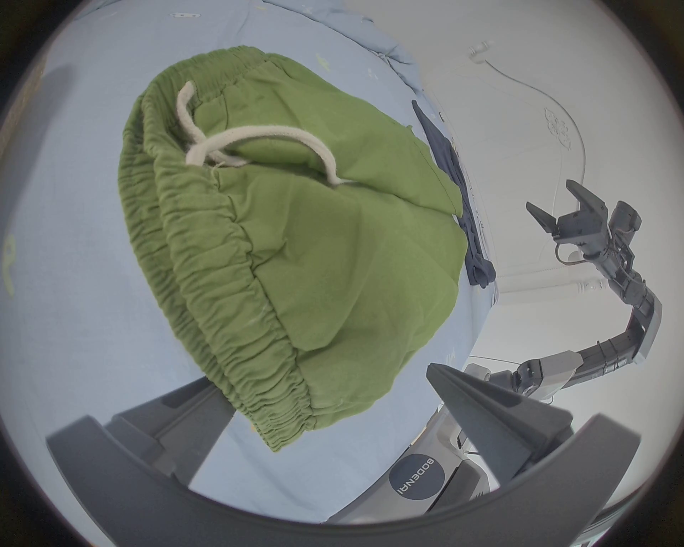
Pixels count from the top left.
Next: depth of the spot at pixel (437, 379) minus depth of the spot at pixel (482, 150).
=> -57.7 cm
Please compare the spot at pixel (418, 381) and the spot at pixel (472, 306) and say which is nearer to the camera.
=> the spot at pixel (418, 381)
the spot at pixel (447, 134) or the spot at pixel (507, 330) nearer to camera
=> the spot at pixel (507, 330)
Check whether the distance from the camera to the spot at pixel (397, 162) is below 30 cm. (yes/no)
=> yes
